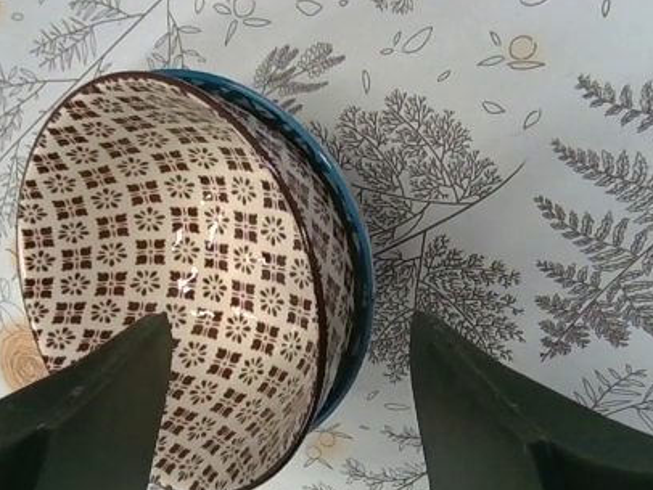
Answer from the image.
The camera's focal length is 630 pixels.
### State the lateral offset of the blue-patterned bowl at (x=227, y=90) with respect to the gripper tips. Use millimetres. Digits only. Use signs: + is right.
-16

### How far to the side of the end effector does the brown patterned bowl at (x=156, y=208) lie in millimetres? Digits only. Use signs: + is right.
-47

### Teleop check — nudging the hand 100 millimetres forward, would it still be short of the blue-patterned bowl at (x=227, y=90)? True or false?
false

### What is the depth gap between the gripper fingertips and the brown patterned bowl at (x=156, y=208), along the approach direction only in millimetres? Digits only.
69

